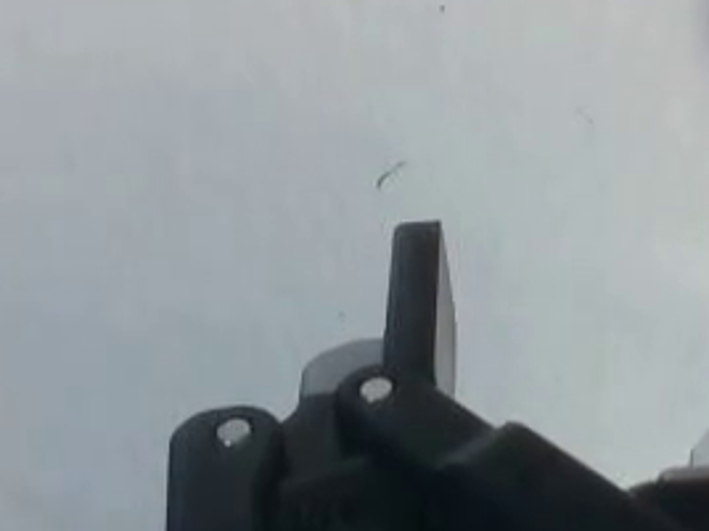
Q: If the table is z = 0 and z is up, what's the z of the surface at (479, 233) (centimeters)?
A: 0.0 cm.
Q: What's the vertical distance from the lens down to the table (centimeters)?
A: 53.1 cm.
